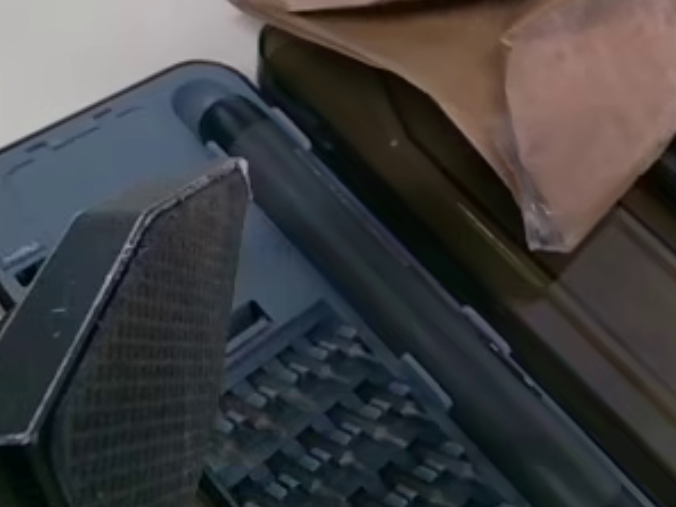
**From where the camera is, is point (185,462) the more distant one compared to point (668,192)? (Y/N)**
N

**I'd like to know the distance between point (410,269) and point (217,378). Answer in cm.**
approximately 12.1 centimeters

**Determine the distance from point (617,442) to point (294,221). Answer in cm.**
approximately 9.2 centimeters

**Between point (617,442) and point (217,378), which is nearer the lens?**
point (217,378)

**Estimate the camera's range to point (620,380). Answer in cm.**
approximately 21.9 centimeters

**I need the actual distance from point (620,380) to point (185,462), not the on-screen one. Answer in cm.**
approximately 15.7 centimeters

**What's the depth to point (294,221)? Answer in cm.**
approximately 21.5 centimeters

